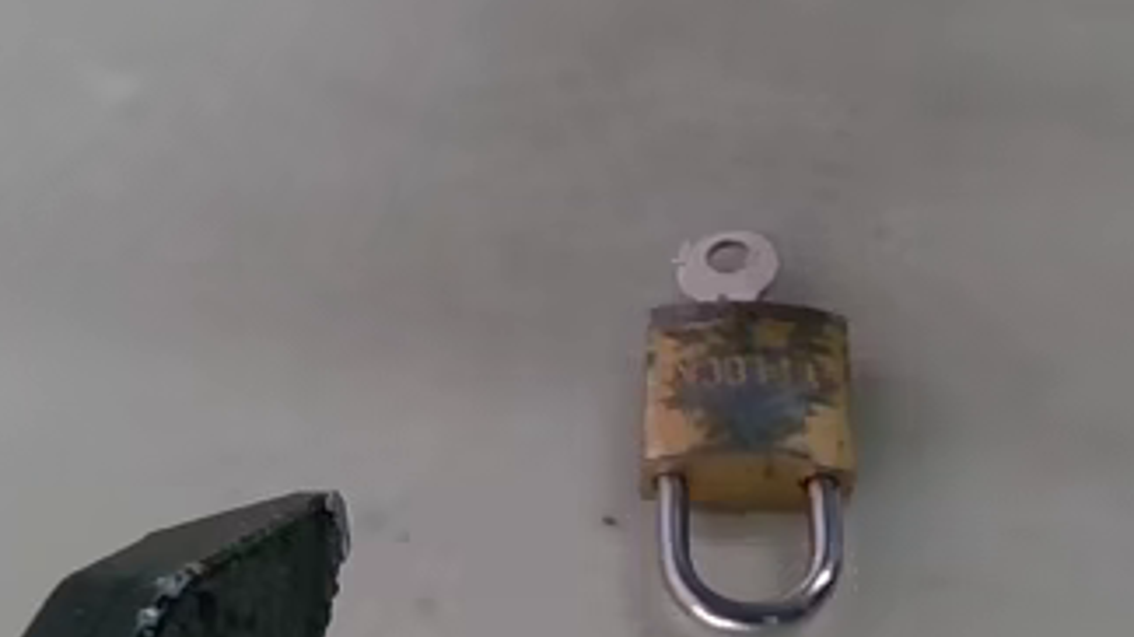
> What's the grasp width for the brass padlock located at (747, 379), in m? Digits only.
0.023
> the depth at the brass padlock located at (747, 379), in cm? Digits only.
15.9
